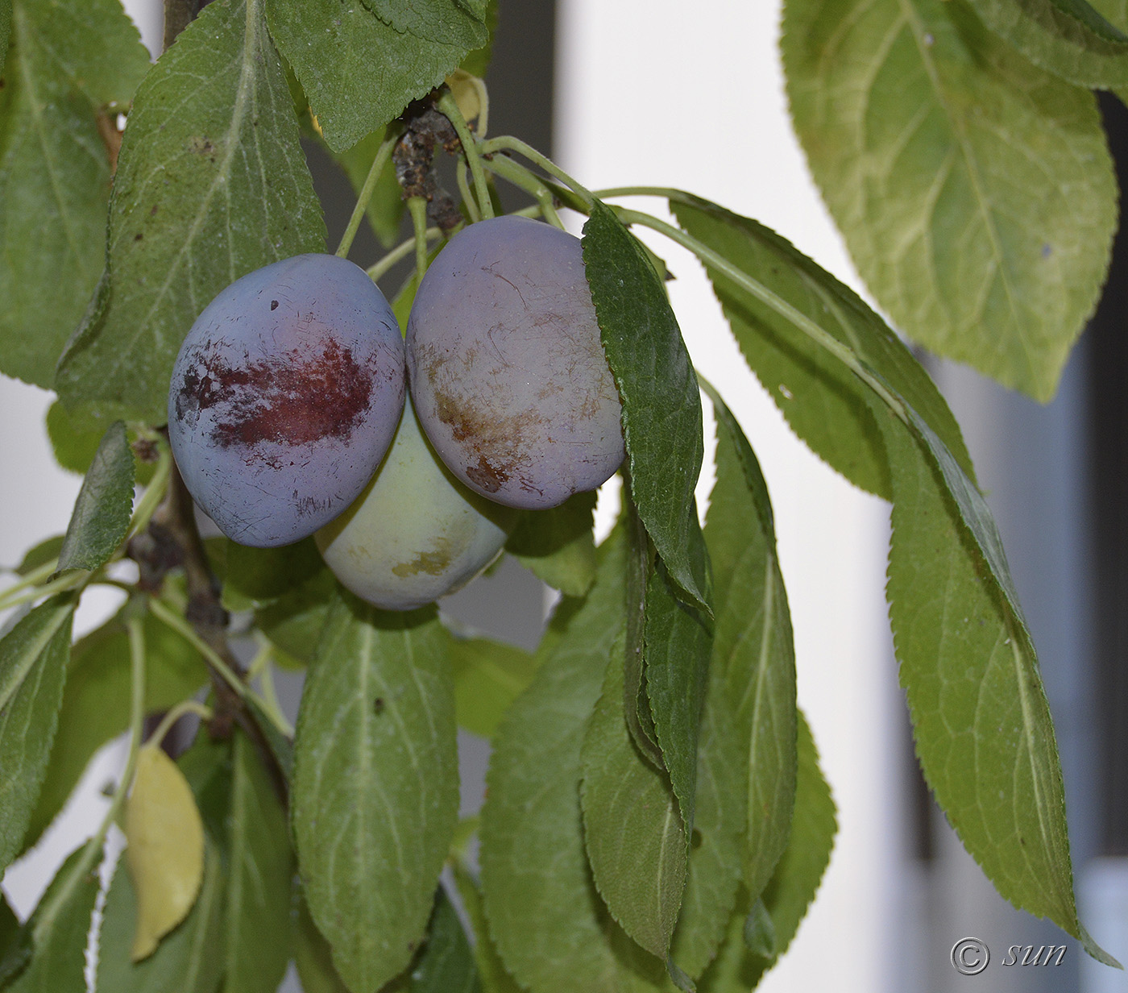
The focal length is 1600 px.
deeper object, the yellow withered leaf near 161,849 vs the green unripe plum near 412,529: the yellow withered leaf
est. length of the yellow withered leaf near 161,849: 4 cm
distance camera to the green leaf near 978,685: 26 cm
the blue-purple plum with red blotch near 513,366 max extent: 4 cm
the green leaf near 978,685 major axis length: 9 cm
